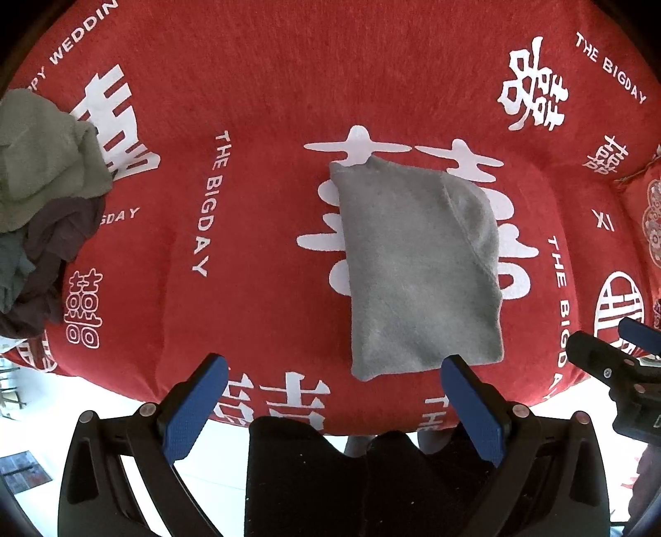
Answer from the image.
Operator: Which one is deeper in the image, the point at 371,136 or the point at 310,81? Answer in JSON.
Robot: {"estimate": "point at 371,136"}
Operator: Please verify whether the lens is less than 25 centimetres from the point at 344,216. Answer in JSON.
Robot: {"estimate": false}
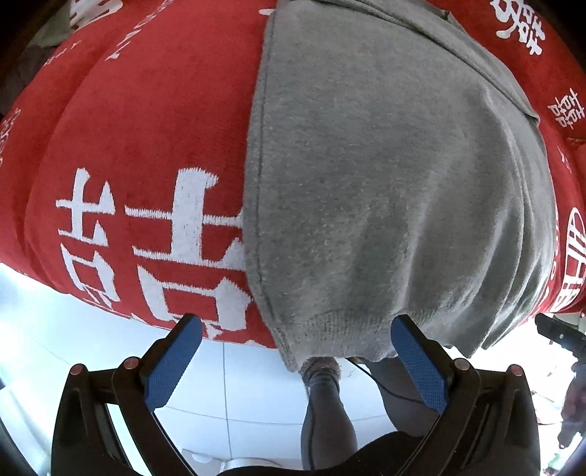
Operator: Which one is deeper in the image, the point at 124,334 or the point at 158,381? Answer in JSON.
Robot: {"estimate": "point at 124,334"}
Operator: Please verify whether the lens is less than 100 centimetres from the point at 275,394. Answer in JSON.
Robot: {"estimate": true}
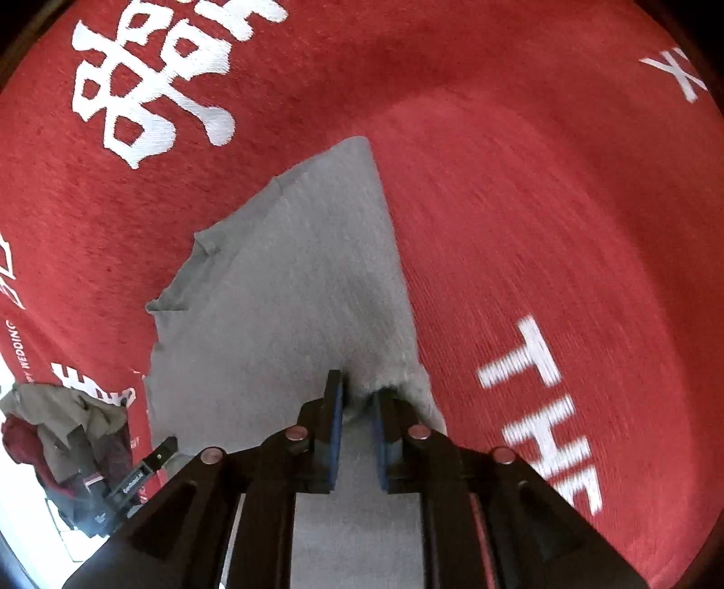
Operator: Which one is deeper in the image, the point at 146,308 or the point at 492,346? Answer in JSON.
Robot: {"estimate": "point at 146,308"}
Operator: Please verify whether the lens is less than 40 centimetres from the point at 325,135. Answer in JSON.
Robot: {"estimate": true}
